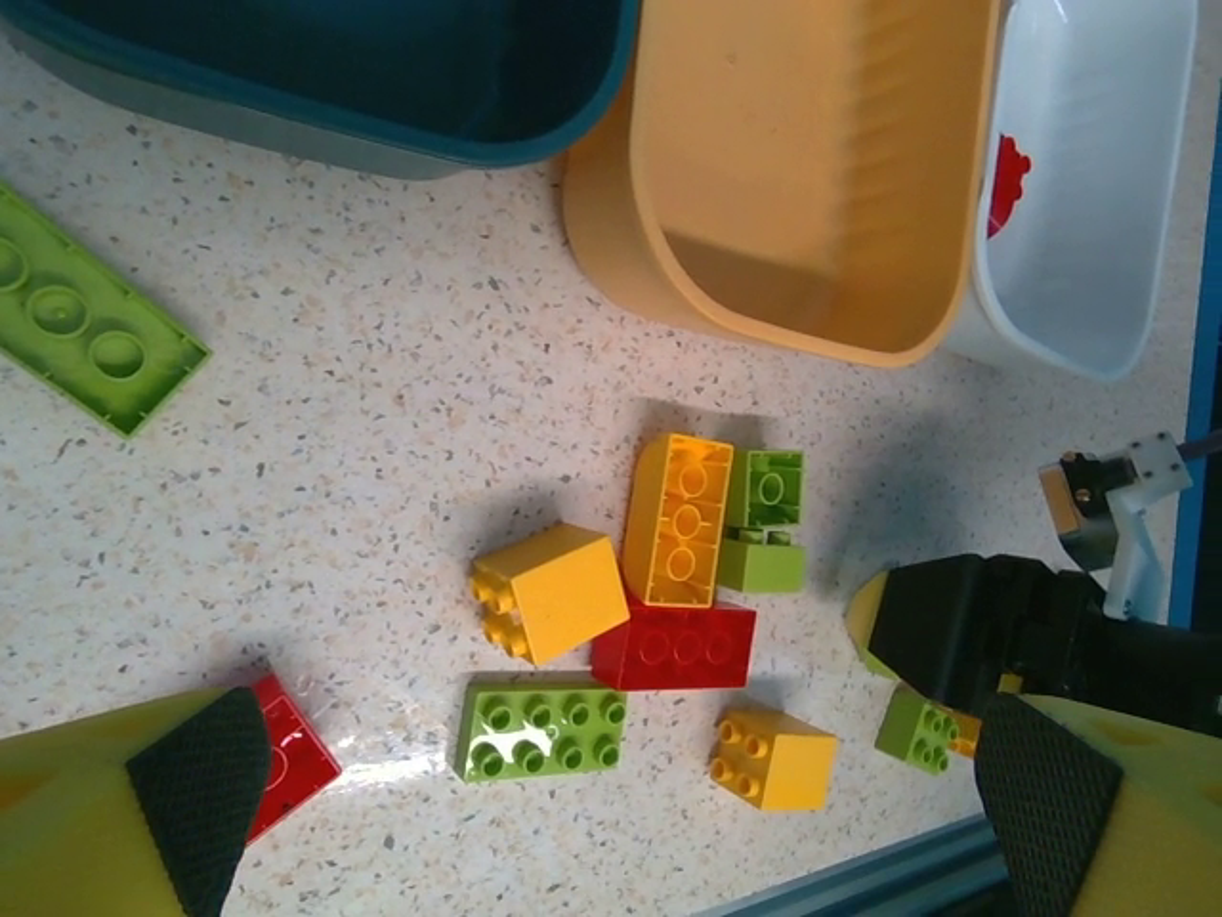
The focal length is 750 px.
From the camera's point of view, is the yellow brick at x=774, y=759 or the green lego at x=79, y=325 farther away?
the yellow brick

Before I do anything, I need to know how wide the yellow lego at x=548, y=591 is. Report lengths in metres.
roughly 0.049 meters

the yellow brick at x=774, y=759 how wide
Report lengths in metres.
roughly 0.050 meters

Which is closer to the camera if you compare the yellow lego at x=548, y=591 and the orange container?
the yellow lego

